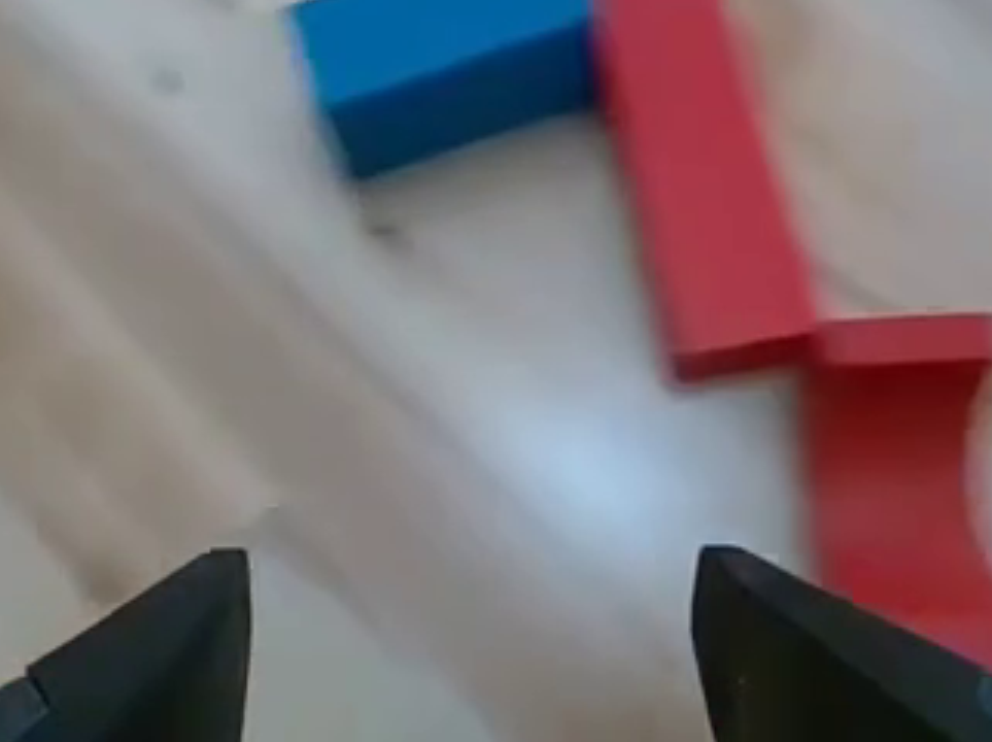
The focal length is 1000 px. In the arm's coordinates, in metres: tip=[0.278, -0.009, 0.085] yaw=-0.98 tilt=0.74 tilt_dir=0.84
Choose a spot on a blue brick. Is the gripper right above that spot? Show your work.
Blue brick: pixel (449, 38)
Spot straight below the gripper: (531, 680)
Offset right in the image ≈ -0.007 m
Offset up in the image ≈ 0.125 m
Image right, in the arm's axes = (cos(yaw), sin(yaw)) = (cos(-0.98), sin(-0.98)) = (0.557, -0.830)
Image up, in the arm's axes = (-sin(yaw), cos(yaw)) = (0.830, 0.557)
Move = offset right × image right + offset up × image up = -0.007 × (0.557, -0.830) + 0.125 × (0.830, 0.557) = (0.100, 0.075) m
Goal = tip + move = (0.278, -0.009) + (0.100, 0.075) = (0.378, 0.066) m
Distance to move = √(0.100² + 0.075²) = 0.125 m
Lined up (within 0.02 m)? 0.125 ≥ 0.02, so no
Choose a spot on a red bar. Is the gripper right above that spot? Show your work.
Red bar: pixel (699, 162)
Spot straight below the gripper: (531, 680)
Offset right in the image ≈ 0.040 m
Offset up in the image ≈ 0.099 m
Image right, in the arm's axes = (cos(yaw), sin(yaw)) = (cos(-0.98), sin(-0.98)) = (0.557, -0.830)
Image up, in the arm's axes = (-sin(yaw), cos(yaw)) = (0.830, 0.557)
Move = offset right × image right + offset up × image up = 0.040 × (0.557, -0.830) + 0.099 × (0.830, 0.557) = (0.104, 0.022) m
Goal = tip + move = (0.278, -0.009) + (0.104, 0.022) = (0.382, 0.013) m
Distance to move = √(0.104² + 0.022²) = 0.106 m
Lined up (within 0.02 m)? 0.106 ≥ 0.02, so no
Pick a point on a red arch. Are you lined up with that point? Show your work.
Red arch: pixel (907, 471)
Spot straight below the gripper: (531, 680)
Offset right in the image ≈ 0.070 m
Offset up in the image ≈ 0.034 m
Image right, in the arm's axes = (cos(yaw), sin(yaw)) = (cos(-0.98), sin(-0.98)) = (0.557, -0.830)
Image up, in the arm's axes = (-sin(yaw), cos(yaw)) = (0.830, 0.557)
Move = offset right × image right + offset up × image up = 0.070 × (0.557, -0.830) + 0.034 × (0.830, 0.557) = (0.067, -0.039) m
Goal = tip + move = (0.278, -0.009) + (0.067, -0.039) = (0.345, -0.048) m
Distance to move = √(0.067² + (-0.039)²) = 0.078 m
Lined up (within 0.02 m)? 0.078 ≥ 0.02, so no
